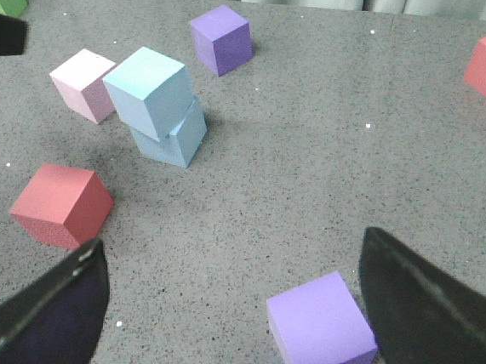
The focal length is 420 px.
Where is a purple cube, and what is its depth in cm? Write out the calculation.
Position in the image: (221, 38)
Opposite edges: (208, 11), (236, 67)
Apparent size = sqrt((236 - 208)^2 + (67 - 11)^2) = 63 px
True size: about 8.3 cm
Distance = focal length * true size / apparent size = 420 * 8.3 / 63 = 55.3 cm
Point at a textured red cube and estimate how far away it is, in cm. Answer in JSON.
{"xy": [63, 207], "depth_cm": 39.3}
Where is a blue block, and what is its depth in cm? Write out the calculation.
Position in the image: (150, 91)
Opposite edges: (126, 58), (177, 124)
Apparent size = sqrt((177 - 126)^2 + (124 - 58)^2) = 83 px
True size: about 8.3 cm
Distance = focal length * true size / apparent size = 420 * 8.3 / 83 = 42.0 cm
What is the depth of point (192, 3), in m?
0.702
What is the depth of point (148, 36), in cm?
65.6
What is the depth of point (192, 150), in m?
0.487
